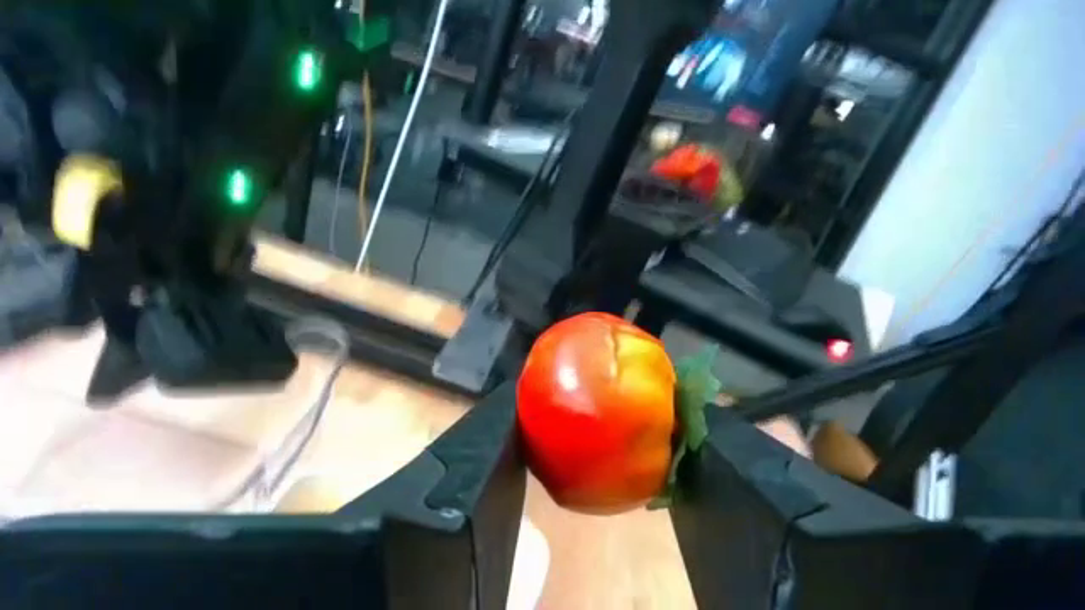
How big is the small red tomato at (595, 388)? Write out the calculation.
True span ≈ 3.3 cm
Edges: (592, 512), (598, 314)
Span in the image = √((598 − 592)² + (512 − 314)²) = 198 px
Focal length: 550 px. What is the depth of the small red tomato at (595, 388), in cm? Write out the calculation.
Depth = focal length × true span ÷ span in the image = 550 × 3.3 ÷ 198 = 9.2 cm
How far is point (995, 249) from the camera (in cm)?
265.2
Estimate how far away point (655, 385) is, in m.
0.088
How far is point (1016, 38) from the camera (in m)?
2.566
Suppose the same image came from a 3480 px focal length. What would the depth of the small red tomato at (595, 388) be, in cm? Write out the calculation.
Depth = focal length × true span ÷ span in the image = 3480 × 3.3 ÷ 198 = 58.0 cm
